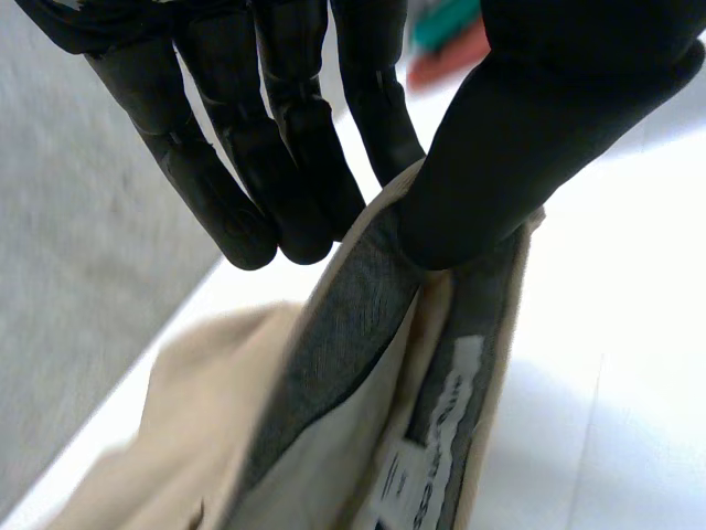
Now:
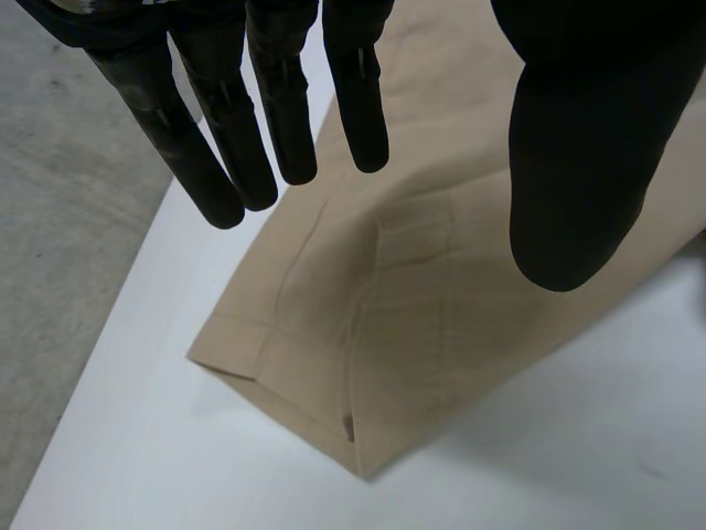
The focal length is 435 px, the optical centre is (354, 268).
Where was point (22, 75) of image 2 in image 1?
[90, 199]
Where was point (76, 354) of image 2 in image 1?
[48, 450]
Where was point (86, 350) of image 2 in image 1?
[59, 448]
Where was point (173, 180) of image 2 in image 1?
[190, 299]
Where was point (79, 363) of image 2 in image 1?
[48, 460]
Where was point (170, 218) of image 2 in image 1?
[173, 337]
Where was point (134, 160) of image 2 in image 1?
[160, 277]
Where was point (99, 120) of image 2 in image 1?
[141, 240]
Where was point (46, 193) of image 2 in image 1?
[75, 296]
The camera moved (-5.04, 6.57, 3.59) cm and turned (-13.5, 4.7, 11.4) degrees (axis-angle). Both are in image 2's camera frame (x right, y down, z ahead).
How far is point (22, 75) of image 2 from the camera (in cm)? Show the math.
Match in image 1: (90, 199)
Lens distortion: small
Without the rotation = (90, 199) rotated by (13.5, -4.7, -11.4) degrees = (1, 147)
Parallax in y = 147 − 75 = 72 px
Pixels from centre = 147 − 268 = -121 px
Depth = (focal length × move down − pixels from centre × move ahead) ÷ parallax = (435 × 6.57 − (-121) × 3.59) ÷ 72 = (2857.95 − (-434.39)) ÷ 72 = 3292.34 ÷ 72 = 45.7 cm
